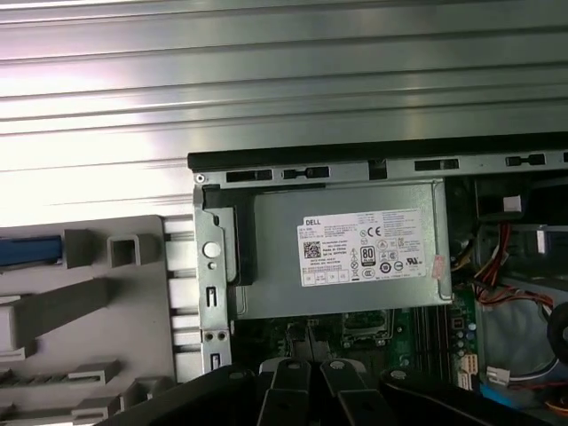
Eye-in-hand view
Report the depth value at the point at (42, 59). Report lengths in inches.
about 14.7 in
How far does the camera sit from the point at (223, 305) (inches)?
about 7.8 in
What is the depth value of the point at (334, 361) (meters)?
about 0.119 m
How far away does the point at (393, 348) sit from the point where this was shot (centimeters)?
about 35.4 cm
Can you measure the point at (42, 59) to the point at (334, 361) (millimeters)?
about 436 mm
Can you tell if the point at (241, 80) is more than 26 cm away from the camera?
yep
